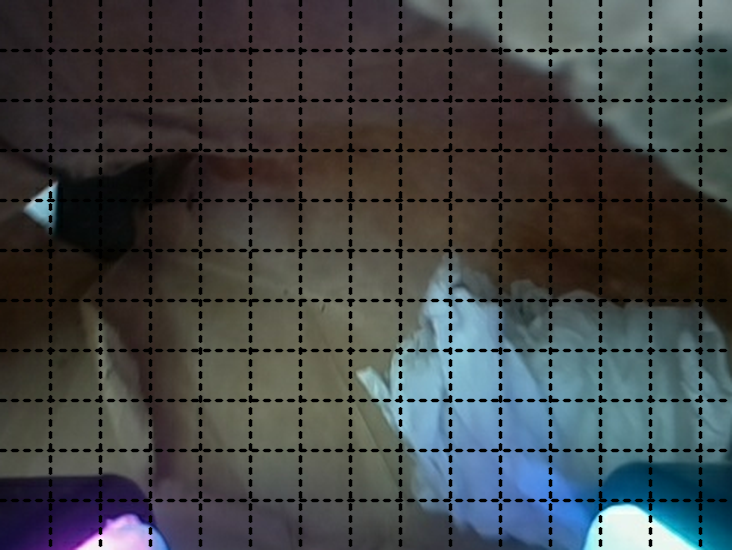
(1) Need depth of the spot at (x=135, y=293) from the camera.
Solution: Around 12.0 cm.
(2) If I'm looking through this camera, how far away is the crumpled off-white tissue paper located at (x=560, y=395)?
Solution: Around 7.7 cm.
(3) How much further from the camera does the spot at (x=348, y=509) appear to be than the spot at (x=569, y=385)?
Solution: Around 2.7 cm.
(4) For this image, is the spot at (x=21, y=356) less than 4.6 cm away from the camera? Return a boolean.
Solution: False
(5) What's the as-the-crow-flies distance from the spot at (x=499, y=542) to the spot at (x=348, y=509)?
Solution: Around 2.9 cm.
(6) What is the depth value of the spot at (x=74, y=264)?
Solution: Around 11.7 cm.
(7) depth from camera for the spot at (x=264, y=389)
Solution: Around 11.3 cm.
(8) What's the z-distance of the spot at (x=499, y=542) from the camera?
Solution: Around 10.2 cm.
